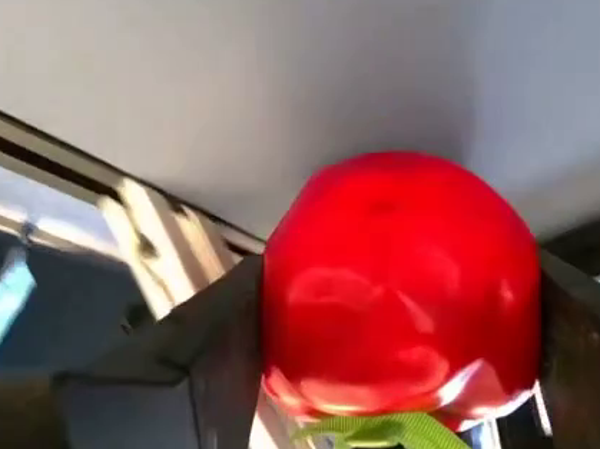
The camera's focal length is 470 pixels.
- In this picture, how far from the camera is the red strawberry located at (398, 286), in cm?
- Around 8.0 centimetres.
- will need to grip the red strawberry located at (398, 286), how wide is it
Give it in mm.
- About 51 millimetres across.
